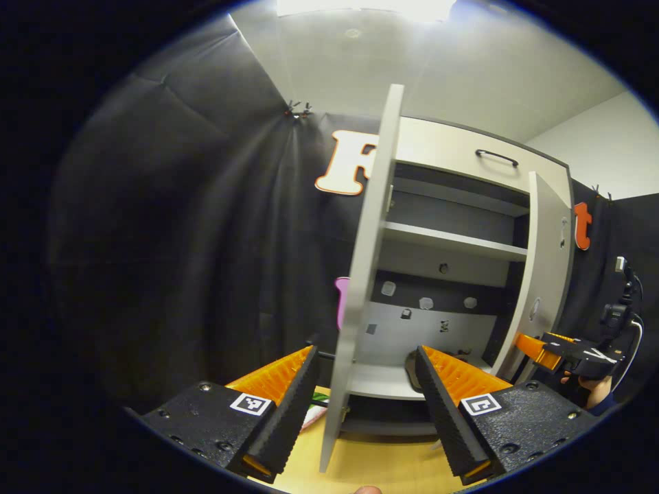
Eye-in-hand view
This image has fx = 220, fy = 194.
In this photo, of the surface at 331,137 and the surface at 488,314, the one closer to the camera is the surface at 488,314.
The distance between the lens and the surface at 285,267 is 0.894 m.
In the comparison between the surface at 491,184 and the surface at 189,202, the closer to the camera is the surface at 491,184.
